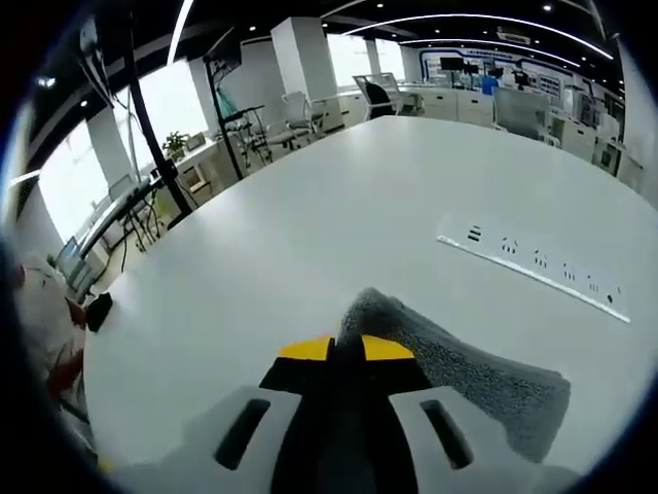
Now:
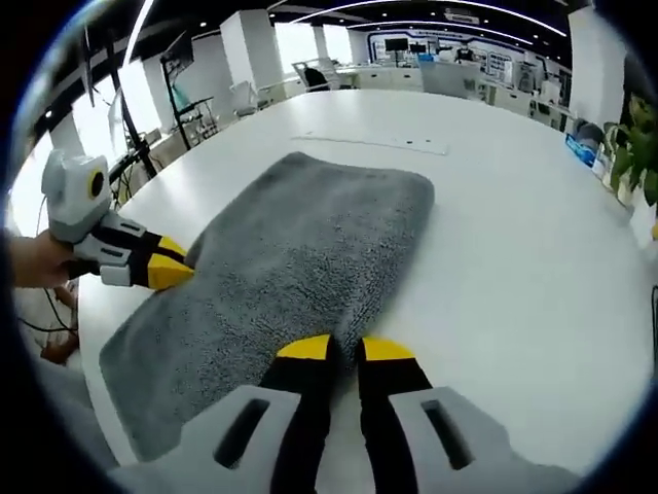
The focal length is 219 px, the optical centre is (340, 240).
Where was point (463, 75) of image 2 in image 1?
[534, 106]
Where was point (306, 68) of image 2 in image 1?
[367, 83]
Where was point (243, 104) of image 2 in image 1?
[296, 116]
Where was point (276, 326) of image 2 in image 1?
out of view
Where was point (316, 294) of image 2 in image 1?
out of view
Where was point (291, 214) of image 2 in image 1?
out of view
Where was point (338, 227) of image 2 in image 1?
out of view
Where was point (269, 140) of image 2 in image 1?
[394, 233]
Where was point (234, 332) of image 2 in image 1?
out of view
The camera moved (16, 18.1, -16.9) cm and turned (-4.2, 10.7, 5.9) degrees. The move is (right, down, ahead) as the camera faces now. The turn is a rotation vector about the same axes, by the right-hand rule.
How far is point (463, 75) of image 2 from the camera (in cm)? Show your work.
Match in image 1: (534, 106)
Lens distortion: too large to triangulate
Depth by eye ≈ 140.9 cm
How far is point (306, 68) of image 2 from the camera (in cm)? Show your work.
Match in image 1: (367, 83)
Lens distortion: too large to triangulate
Depth by eye ≈ 188.7 cm
